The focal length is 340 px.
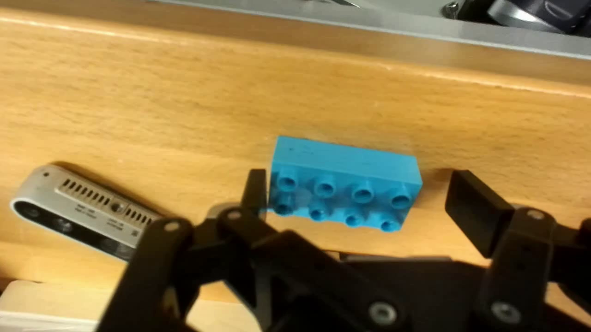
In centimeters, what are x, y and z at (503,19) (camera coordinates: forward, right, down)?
(23.4, 14.3, -10.3)

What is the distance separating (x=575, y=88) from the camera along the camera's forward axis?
0.135 meters

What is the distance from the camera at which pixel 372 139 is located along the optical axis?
0.511ft

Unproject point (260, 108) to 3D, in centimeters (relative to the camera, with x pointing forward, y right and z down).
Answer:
(14.9, -1.6, -2.6)

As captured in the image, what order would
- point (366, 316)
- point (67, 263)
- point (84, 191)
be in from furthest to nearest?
1. point (67, 263)
2. point (84, 191)
3. point (366, 316)

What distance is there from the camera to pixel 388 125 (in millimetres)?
150

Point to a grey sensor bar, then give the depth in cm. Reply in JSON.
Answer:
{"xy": [87, 210], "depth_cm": 17.9}

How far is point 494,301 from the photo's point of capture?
0.231 feet

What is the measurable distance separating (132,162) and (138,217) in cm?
3.5

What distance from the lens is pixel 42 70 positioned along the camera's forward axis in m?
0.145

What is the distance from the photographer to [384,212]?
15.2cm

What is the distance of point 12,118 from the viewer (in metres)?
0.163

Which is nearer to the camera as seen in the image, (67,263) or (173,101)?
(173,101)

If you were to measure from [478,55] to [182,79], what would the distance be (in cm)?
12.8

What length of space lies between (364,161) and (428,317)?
8.3 cm

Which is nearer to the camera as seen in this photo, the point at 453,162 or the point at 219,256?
the point at 219,256

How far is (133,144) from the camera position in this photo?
16.8 centimetres

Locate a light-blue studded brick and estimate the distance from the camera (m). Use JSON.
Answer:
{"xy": [346, 161], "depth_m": 0.149}

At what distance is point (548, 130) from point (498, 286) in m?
0.106

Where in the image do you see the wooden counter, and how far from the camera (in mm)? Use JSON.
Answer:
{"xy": [184, 92], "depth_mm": 146}
